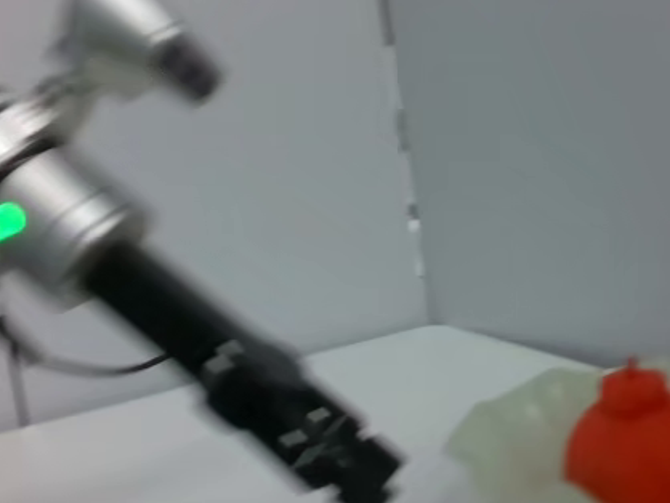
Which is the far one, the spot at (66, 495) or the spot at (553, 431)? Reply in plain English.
Of the spot at (66, 495) and the spot at (553, 431), the more distant from the viewpoint is the spot at (66, 495).
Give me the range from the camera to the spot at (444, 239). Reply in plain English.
Seen from the camera, the spot at (444, 239) lies at a depth of 37.9 inches.
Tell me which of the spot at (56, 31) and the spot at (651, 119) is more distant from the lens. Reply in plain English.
Measured from the camera, the farther of the spot at (56, 31) and the spot at (651, 119) is the spot at (56, 31).
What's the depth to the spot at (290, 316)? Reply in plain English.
Along the camera's viewing axis, the spot at (290, 316) is 37.4 inches out.
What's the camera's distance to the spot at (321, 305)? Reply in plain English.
In this image, the depth of the spot at (321, 305) is roughly 37.9 inches.
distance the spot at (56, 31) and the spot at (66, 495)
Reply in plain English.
distance from the spot at (56, 31) to the spot at (66, 495) is roughly 15.2 inches
